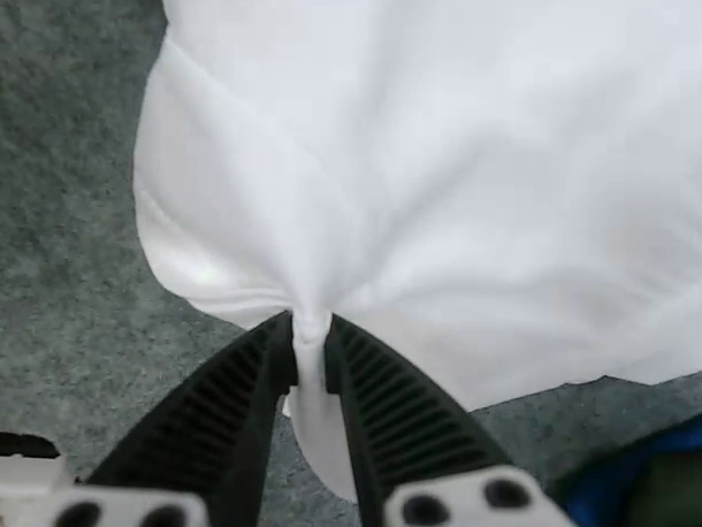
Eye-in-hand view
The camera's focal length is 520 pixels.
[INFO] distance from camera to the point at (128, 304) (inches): 6
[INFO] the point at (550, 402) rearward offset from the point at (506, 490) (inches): 4
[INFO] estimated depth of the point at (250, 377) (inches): 4
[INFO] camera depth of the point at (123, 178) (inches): 6
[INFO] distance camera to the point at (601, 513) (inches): 7
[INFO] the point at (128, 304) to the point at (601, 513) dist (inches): 7
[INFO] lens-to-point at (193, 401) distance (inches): 4
